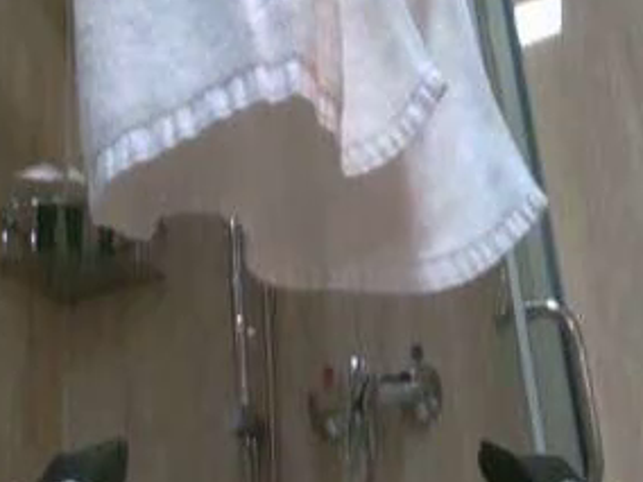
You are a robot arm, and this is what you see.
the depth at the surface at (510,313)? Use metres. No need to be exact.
0.71 m
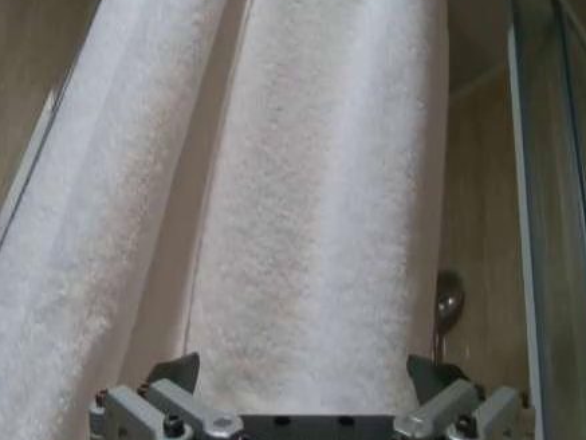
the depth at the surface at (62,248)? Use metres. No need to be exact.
0.26 m
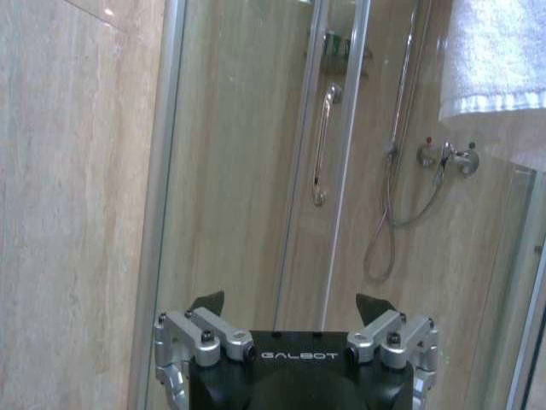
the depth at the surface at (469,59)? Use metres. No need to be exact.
0.36 m
